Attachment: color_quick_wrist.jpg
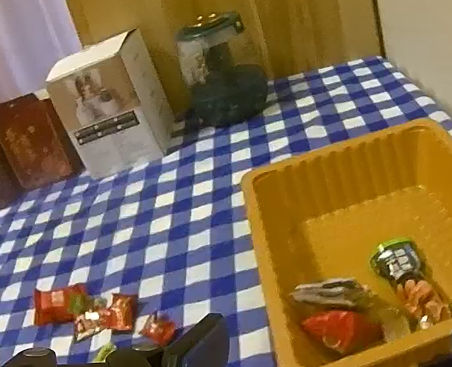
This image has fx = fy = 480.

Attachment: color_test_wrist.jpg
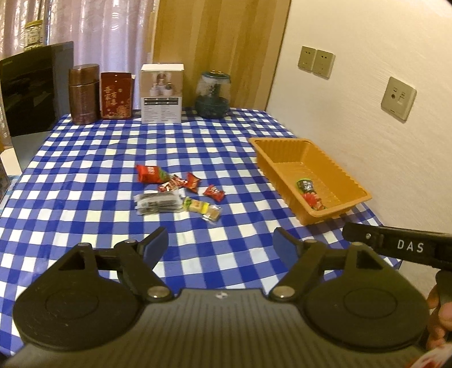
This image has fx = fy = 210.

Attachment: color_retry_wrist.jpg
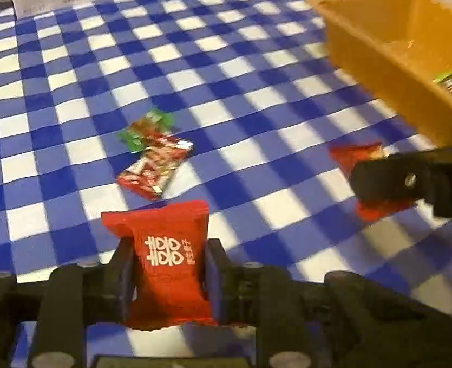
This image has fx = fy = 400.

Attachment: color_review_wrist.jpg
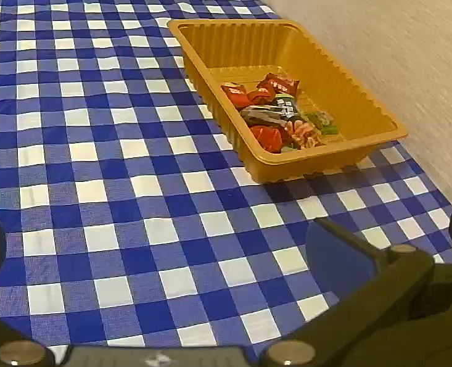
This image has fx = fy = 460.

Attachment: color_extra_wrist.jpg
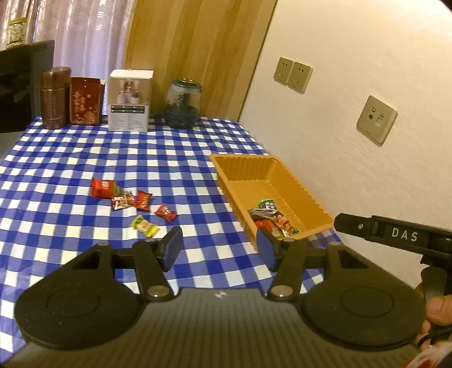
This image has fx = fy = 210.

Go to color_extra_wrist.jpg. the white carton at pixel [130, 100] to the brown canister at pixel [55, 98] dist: 26.5 centimetres.
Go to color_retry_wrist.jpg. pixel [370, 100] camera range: 37.3 centimetres.
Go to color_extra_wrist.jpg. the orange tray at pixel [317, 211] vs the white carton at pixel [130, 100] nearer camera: The orange tray.
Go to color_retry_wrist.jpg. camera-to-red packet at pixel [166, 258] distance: 14.4 centimetres.
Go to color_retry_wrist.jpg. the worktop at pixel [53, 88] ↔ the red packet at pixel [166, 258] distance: 28.3 centimetres.
